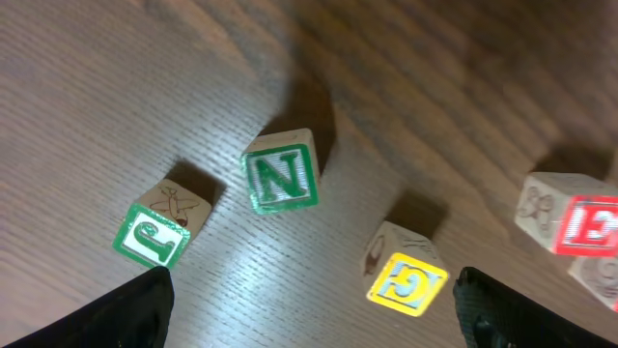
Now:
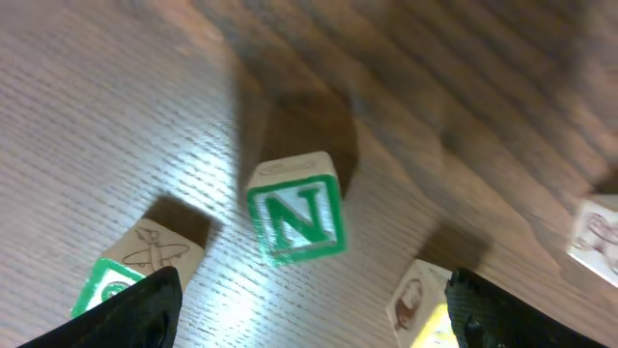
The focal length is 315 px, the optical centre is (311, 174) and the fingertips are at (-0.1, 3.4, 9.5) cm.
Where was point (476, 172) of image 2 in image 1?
[435, 150]
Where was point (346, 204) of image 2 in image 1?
[325, 171]
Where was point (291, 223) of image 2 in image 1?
[275, 181]
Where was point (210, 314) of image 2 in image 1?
[216, 259]
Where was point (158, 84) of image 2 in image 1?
[177, 72]
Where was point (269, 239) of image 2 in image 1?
[258, 193]
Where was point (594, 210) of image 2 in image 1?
[534, 184]
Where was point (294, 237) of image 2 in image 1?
[277, 192]
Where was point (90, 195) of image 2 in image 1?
[124, 159]
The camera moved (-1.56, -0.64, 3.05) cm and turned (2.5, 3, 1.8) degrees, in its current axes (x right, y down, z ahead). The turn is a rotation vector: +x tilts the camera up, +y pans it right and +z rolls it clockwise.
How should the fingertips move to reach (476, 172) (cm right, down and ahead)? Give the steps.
Match in image 1: (435, 150)
Lens distortion: small
Corrected for the turn = (435, 150) rotated by (-2.5, -3, -1.8) degrees = (415, 161)
Disparity in x = 415 − 476 = -61 px
Pixels from centre = 415 − 311 = 104 px
Depth = (focal length × move right − pixels from centre × move ahead) / disparity = (315 × (-1.56) − 104 × 3.05) / (-61) = (-491.4 − 317.2) / (-61) = -808.6 / (-61) = 13.3 cm
Right of the camera = (x − centre x) × depth / focal length = (476 − 311) × 13.3 / 315 = 7.0 cm
Down from the camera = (y − centre y) × depth / focal length = (172 − 174) × 13.3 / 315 = -0.1 cm
From the fingertips = (right, down, depth) − fingertips = (7.0, -0.1, 13.3) − (-0.1, 3.4, 9.5) = (7.1, -3.5, 3.8) cm
Would the fingertips close on that exact spot? no
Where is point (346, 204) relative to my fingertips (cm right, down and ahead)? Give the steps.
Match in image 1: (325, 171)
Lens distortion: small
Corrected for the turn = (325, 171) rotated by (-2.5, -3, -1.8) degrees = (309, 185)
Disparity in x = 309 − 346 = -37 px
Pixels from centre = 309 − 311 = -2 px
Depth = (focal length × move right − pixels from centre × move ahead) / disparity = (315 × (-1.56) − (-2) × 3.05) / (-37) = (-491.4 − (-6.1)) / (-37) = -485.3 / (-37) = 13.1 cm
Right of the camera = (x − centre x) × depth / focal length = (346 − 311) × 13.1 / 315 = 1.5 cm
Down from the camera = (y − centre y) × depth / focal length = (204 − 174) × 13.1 / 315 = 1.2 cm
From the fingertips = (right, down, depth) − fingertips = (1.5, 1.2, 13.1) − (-0.1, 3.4, 9.5) = (1.6, -2.2, 3.6) cm
Would the fingertips close on that exact spot? no
